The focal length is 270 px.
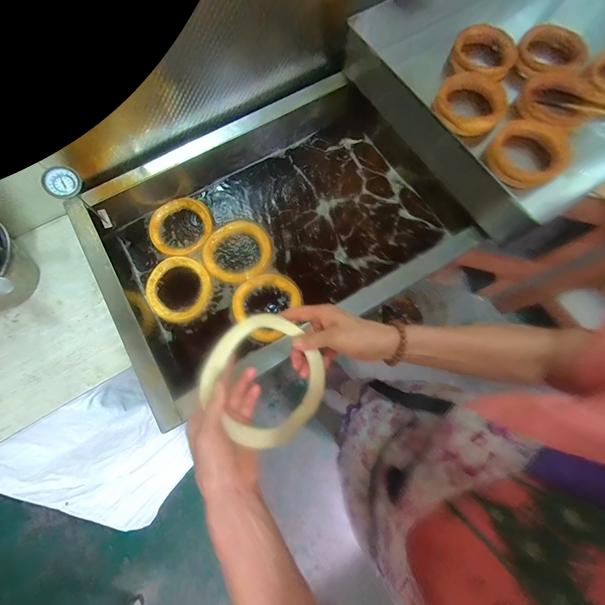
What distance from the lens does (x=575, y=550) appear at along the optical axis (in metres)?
0.156

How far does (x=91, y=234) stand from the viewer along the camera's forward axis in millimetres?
602

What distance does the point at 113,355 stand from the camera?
579 mm

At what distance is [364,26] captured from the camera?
2.096 feet

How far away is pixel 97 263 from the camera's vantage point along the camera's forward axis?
0.578 m

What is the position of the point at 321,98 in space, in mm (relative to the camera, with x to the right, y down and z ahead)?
(48, -525, 696)

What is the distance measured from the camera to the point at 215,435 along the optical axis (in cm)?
28.4

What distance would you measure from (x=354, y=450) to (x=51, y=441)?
668 millimetres

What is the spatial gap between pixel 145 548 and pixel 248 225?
138.3 cm

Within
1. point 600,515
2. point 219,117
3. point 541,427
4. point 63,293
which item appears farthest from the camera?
point 219,117

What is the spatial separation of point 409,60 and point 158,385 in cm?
106.3

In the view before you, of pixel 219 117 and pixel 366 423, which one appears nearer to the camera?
pixel 366 423

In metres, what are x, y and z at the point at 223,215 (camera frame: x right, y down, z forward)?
(-0.211, -0.234, 0.723)

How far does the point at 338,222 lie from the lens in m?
0.699

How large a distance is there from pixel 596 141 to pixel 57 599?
1935 millimetres

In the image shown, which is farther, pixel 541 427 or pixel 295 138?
pixel 295 138

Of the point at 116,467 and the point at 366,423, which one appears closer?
the point at 366,423

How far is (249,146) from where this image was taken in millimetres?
756

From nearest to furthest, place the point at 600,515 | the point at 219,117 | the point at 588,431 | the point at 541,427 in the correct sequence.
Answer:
the point at 600,515 < the point at 588,431 < the point at 541,427 < the point at 219,117

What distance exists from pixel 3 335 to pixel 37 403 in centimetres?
19.1

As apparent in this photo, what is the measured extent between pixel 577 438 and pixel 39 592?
69.09 inches

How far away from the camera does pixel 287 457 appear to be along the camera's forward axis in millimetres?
1172

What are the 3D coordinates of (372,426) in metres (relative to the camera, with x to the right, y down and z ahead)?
(0.156, 0.277, 0.604)
